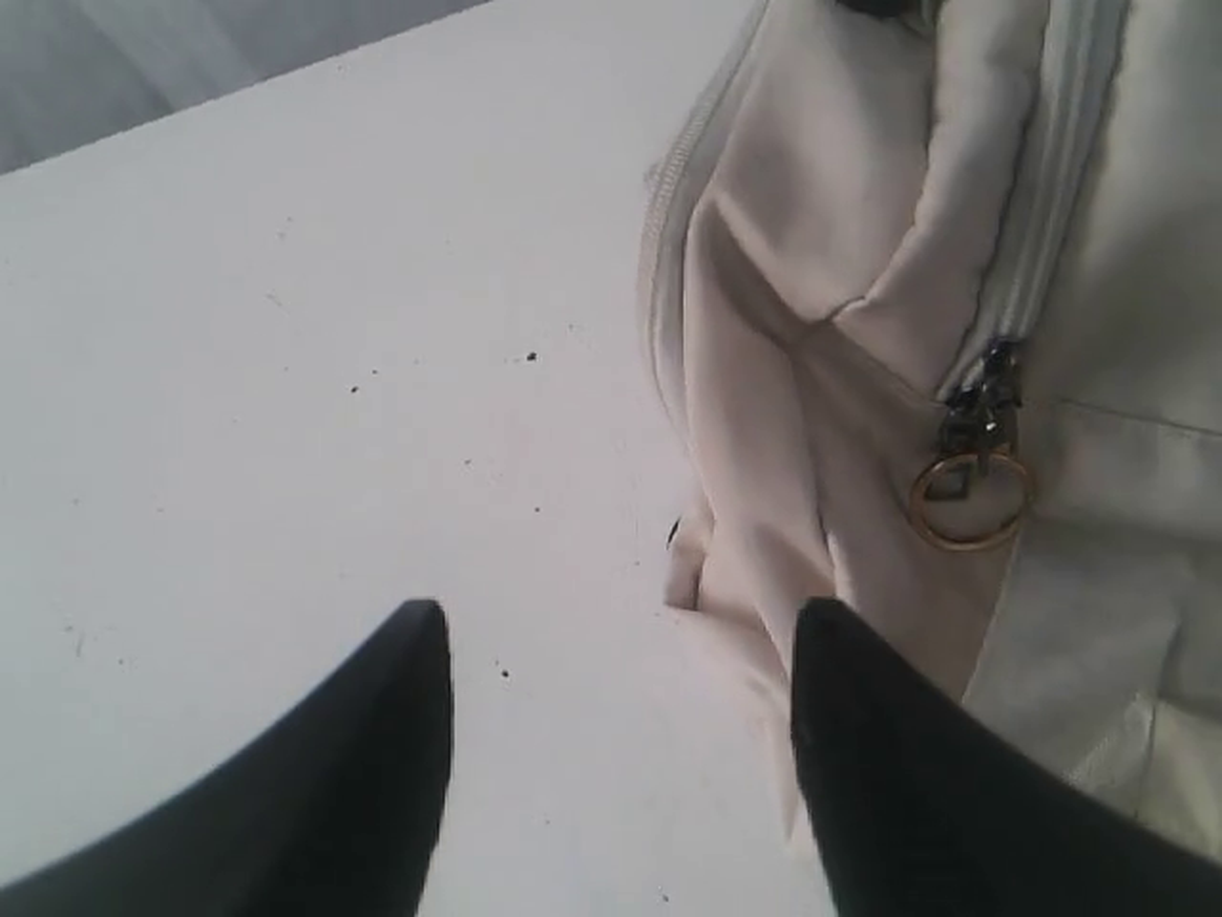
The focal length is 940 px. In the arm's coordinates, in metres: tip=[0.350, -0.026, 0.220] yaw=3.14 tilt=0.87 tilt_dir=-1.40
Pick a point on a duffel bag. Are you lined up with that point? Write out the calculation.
Duffel bag: at (1072, 381)
Spot straight below the gripper: (747, 825)
Error right in the image ~ 0.092 m
Error up in the image ~ 0.086 m
Image right, in the arm's axes = (cos(yaw), sin(yaw)) = (cos(3.14), sin(3.14)) = (-1.000, 0.002)
Image up, in the arm's axes = (-sin(yaw), cos(yaw)) = (-0.002, -1.000)
Move = error right * image right + error up * image up = 0.092 * (-1.000, 0.002) + 0.086 * (-0.002, -1.000) = (-0.092, -0.086) m
Target = tip + move = (0.350, -0.026) + (-0.092, -0.086) = (0.258, -0.112) m
Distance to move = sqrt((-0.092)**2 + (-0.086)**2) = 0.126 m
Lined up (within 0.02 m)? 0.126 >= 0.02, so no
